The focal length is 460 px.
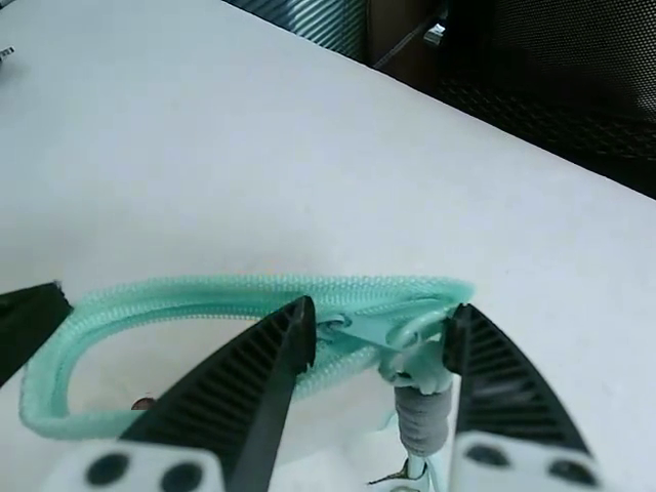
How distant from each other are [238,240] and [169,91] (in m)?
0.17

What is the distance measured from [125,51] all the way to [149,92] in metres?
0.06

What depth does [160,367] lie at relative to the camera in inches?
12.05

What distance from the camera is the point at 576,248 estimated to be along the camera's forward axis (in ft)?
1.20

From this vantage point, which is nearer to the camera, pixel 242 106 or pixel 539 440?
pixel 539 440

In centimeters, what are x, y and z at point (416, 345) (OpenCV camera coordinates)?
(2.3, 2.9, 13.6)

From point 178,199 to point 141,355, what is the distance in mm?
126

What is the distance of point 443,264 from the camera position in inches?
13.91

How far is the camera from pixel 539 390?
0.09 m

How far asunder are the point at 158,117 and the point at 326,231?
0.19 metres

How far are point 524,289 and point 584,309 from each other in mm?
45

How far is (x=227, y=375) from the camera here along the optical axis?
102mm

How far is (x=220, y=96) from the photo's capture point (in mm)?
423

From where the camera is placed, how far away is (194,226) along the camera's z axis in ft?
1.18

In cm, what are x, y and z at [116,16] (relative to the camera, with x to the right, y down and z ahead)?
(-22.4, -23.2, 46.9)

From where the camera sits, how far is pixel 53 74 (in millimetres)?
428

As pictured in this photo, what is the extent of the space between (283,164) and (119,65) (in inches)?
7.67

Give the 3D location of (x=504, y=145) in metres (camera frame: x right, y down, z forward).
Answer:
(0.149, -0.090, 0.412)

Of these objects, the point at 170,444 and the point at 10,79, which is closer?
the point at 170,444

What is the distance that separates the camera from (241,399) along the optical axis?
95 millimetres
